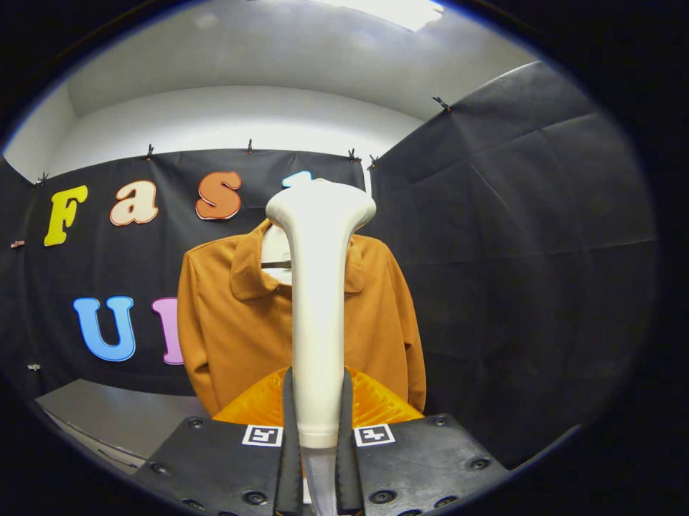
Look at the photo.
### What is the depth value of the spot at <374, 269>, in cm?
I'd estimate 45.1 cm.

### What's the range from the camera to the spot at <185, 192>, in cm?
It's roughly 80.7 cm from the lens.

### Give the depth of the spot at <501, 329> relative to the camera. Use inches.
It's about 22.2 in away.

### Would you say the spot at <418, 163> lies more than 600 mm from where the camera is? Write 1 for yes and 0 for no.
1

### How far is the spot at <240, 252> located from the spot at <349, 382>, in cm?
It's about 31.7 cm.

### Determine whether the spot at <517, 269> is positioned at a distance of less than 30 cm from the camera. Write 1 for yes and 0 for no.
0

